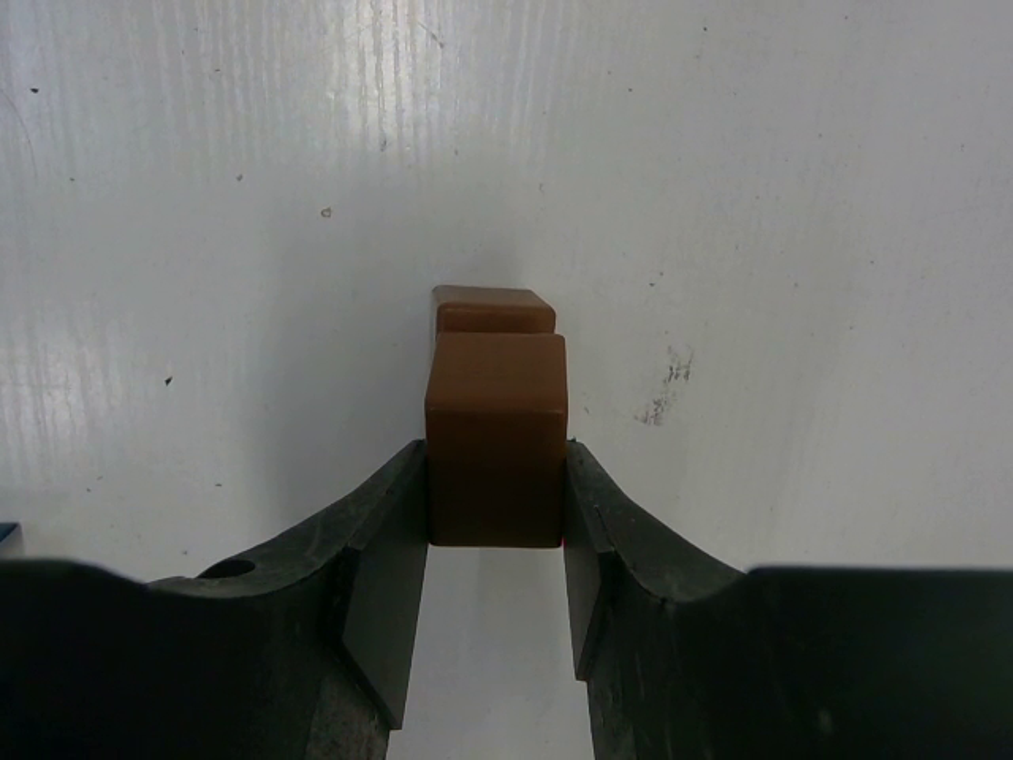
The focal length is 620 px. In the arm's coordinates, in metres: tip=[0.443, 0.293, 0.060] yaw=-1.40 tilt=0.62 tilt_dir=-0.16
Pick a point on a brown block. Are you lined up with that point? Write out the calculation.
Brown block: at (494, 429)
Spot straight below the gripper: (496, 455)
Offset right in the picture ≈ -0.004 m
Offset up in the picture ≈ 0.014 m
Picture right, in the arm's axes = (cos(yaw), sin(yaw)) = (cos(-1.40), sin(-1.40)) = (0.170, -0.985)
Picture up, in the arm's axes = (-sin(yaw), cos(yaw)) = (0.985, 0.170)
Move = offset right · picture right + offset up · picture up = -0.004 · (0.170, -0.985) + 0.014 · (0.985, 0.170) = (0.013, 0.006) m
New position = tip + move = (0.443, 0.293) + (0.013, 0.006) = (0.456, 0.299) m
Length of the move = √(0.013² + 0.006²) = 0.014 m
Lined up (within 0.02 m)? 0.014 < 0.02, so yes
